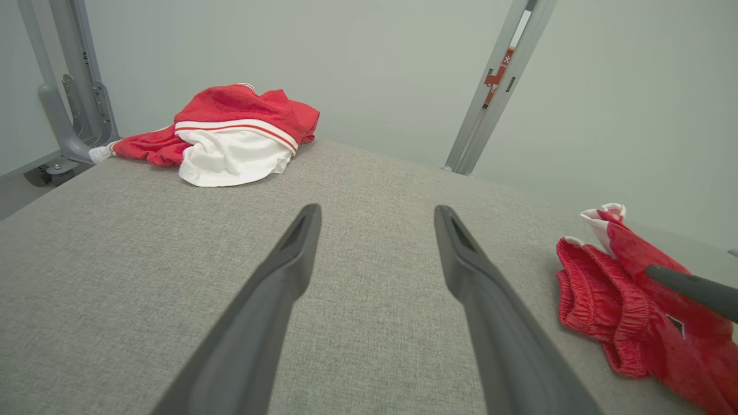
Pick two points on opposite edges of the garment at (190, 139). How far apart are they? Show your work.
Physical size ~ 29.0 cm
Opposite edges: (91, 151), (316, 125)
Size in the image = sqrt((316 - 91)**2 + (151 - 125)**2) = 226 px
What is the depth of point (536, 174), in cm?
75.9
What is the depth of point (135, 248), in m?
0.219
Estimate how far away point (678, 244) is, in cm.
44.7
